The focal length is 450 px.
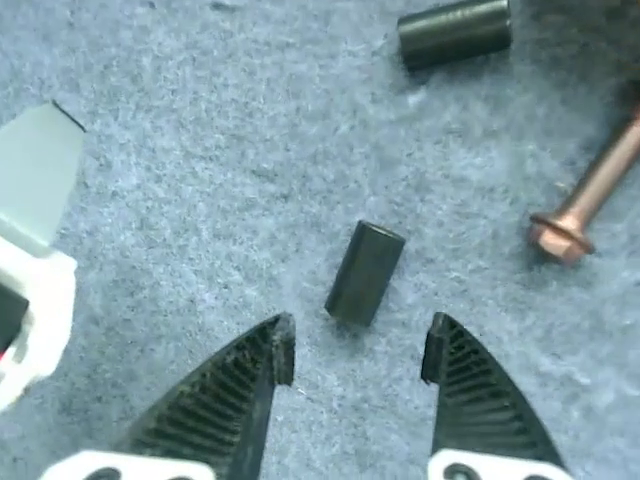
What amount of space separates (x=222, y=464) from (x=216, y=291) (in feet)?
0.369

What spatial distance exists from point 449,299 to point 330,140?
0.238 ft

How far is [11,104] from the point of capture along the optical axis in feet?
0.729

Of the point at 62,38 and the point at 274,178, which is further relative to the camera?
the point at 62,38

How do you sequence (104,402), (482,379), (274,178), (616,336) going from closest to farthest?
(482,379)
(616,336)
(274,178)
(104,402)

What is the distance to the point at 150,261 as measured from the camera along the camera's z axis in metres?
0.195

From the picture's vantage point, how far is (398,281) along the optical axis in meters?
0.162

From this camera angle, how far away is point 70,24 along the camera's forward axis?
0.693 feet

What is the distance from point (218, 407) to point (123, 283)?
13.0cm

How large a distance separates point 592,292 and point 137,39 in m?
0.205

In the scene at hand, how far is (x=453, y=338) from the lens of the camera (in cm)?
11.4

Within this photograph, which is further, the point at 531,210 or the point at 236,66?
the point at 236,66

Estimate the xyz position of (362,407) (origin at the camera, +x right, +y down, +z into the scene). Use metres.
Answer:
(0.011, 0.061, 0.165)

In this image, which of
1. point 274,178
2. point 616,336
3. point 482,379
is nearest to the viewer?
point 482,379

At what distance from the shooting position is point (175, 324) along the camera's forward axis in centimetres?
19.1

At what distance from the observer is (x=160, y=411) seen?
0.086 meters

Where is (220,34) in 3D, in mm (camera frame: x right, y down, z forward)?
(-45, -84, 185)

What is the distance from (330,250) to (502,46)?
0.089m

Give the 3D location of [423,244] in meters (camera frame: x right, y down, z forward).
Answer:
(0.032, 0.001, 0.159)

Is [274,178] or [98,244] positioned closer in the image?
[274,178]

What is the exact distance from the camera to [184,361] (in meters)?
0.189

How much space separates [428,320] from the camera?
0.158 m

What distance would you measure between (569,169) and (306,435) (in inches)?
5.20
